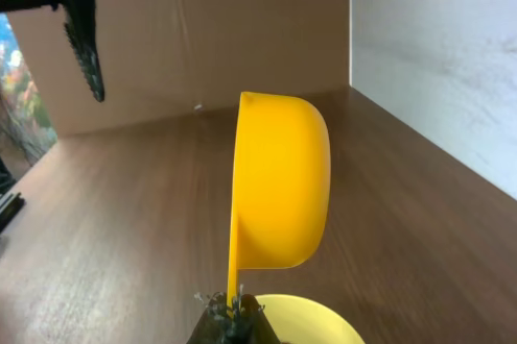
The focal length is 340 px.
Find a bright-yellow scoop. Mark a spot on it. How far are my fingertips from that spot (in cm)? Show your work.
Where the fingertips would meet: at (237, 311), depth ~ 9.5 cm
Bright-yellow scoop: at (281, 147), depth ~ 10.3 cm
Ahead = object depth - fingertip depth = 10.3 - 9.5 = 0.8 cm
Right of the fingertips ~ 1.3 cm
Down from the fingertips ~ -4.7 cm
Total distance = sqrt(ahead**2 + right**2 + down**2) = sqrt(0.8**2 + 1.3**2 + (-4.7)**2) = 4.9 cm
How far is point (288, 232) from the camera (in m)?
0.101
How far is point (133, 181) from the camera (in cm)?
62.7
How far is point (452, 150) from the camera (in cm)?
53.9
